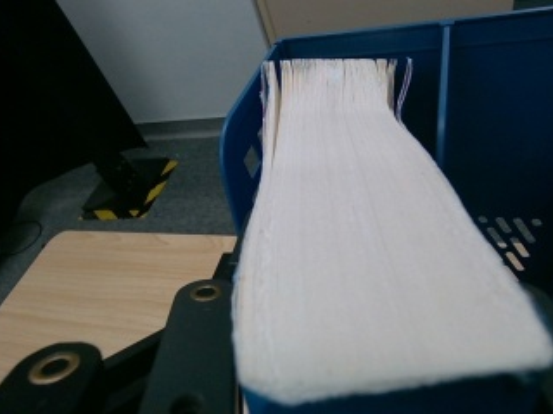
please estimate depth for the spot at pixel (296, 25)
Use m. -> 1.29 m.
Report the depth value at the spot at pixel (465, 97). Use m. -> 0.18 m.
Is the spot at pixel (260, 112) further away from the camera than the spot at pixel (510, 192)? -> No.
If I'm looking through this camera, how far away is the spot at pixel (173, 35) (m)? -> 1.43 m.
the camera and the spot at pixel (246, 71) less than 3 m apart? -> Yes.
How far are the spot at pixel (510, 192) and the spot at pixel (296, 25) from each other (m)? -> 1.24 m.
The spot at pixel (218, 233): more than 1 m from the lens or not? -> Yes.
